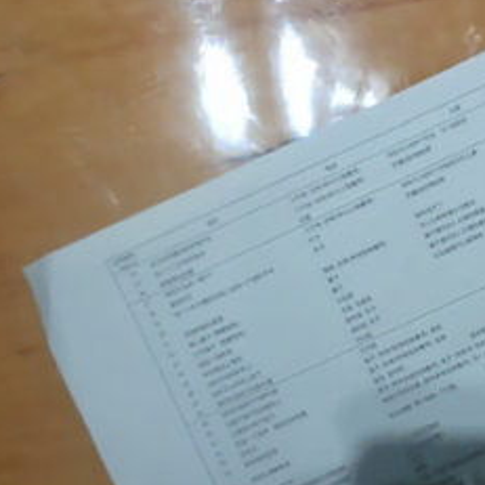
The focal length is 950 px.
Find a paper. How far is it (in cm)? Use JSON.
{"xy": [431, 294], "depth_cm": 44.9}
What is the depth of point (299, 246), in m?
0.447
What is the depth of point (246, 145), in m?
0.445
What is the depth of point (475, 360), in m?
0.450
